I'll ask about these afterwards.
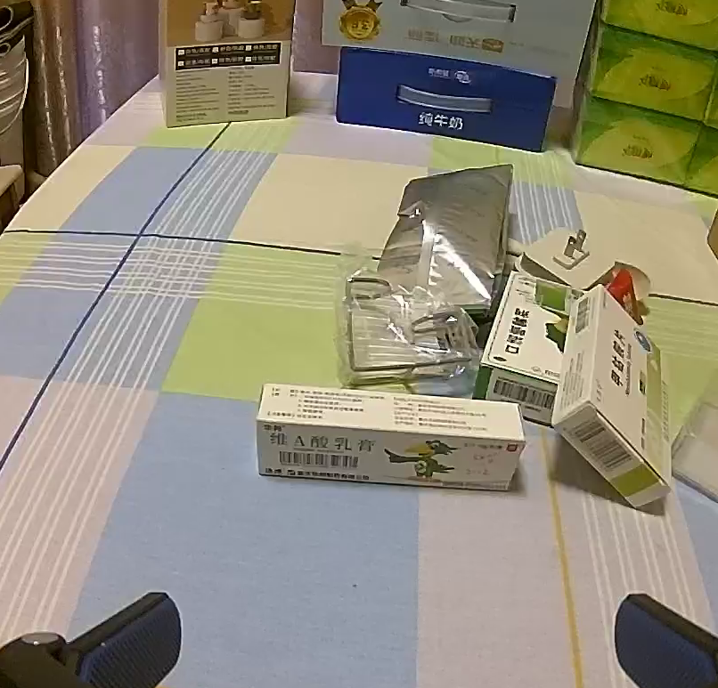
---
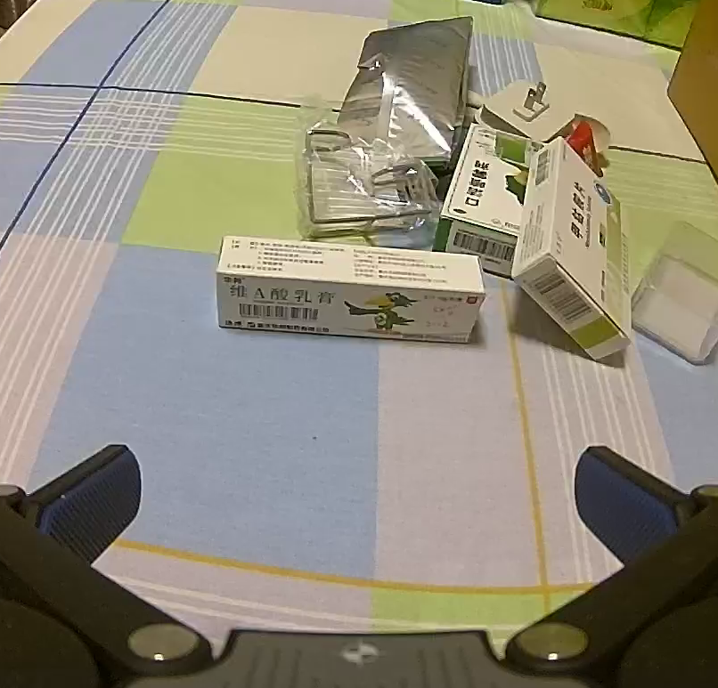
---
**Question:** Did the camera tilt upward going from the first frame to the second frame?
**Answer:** no

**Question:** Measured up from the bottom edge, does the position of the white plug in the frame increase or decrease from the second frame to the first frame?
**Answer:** decrease

